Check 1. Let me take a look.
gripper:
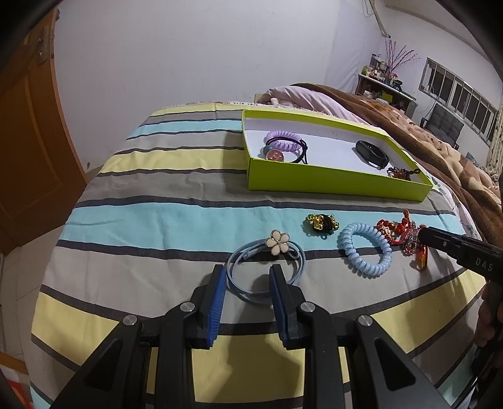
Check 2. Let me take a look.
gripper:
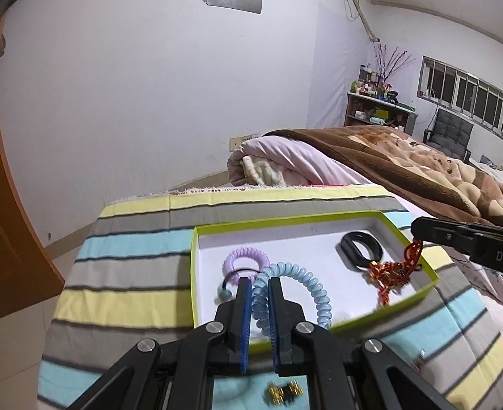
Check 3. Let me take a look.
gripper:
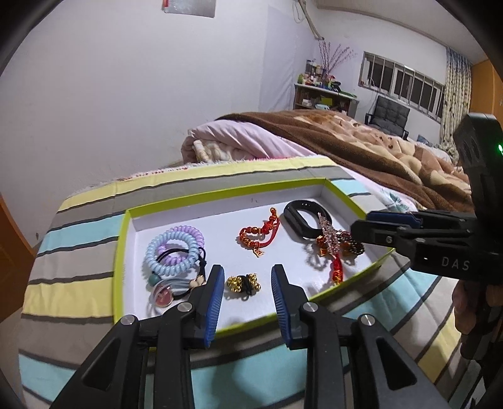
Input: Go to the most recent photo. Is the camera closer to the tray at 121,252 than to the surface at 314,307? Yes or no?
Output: No.
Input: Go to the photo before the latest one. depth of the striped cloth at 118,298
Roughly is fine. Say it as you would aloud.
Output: Twenty centimetres.
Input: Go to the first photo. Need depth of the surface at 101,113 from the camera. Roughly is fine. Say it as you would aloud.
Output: Seventy-three centimetres.
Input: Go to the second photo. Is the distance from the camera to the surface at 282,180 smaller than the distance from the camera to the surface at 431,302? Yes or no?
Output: No.
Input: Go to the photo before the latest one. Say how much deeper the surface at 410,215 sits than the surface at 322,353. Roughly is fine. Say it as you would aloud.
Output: Thirty centimetres.
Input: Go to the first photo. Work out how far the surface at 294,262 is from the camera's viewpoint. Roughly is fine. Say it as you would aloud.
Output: Fourteen centimetres.
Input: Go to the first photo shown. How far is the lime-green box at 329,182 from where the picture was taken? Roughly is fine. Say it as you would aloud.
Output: Eighteen centimetres.
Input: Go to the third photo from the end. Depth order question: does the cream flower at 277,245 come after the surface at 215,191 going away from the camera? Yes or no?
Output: No.
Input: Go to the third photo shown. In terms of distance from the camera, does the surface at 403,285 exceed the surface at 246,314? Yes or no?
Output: Yes.
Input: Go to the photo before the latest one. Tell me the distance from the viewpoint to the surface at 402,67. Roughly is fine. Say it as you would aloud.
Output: One hundred seventy-five centimetres.
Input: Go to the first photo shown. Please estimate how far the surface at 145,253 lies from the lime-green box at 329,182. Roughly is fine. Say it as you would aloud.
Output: Eighteen centimetres.
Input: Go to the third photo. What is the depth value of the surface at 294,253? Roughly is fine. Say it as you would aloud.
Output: Twenty centimetres.
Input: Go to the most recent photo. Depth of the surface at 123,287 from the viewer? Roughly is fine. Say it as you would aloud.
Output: Thirteen centimetres.
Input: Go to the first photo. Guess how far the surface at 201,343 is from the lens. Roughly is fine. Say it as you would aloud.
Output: Seven centimetres.
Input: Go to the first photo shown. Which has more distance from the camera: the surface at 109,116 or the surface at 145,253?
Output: The surface at 109,116.
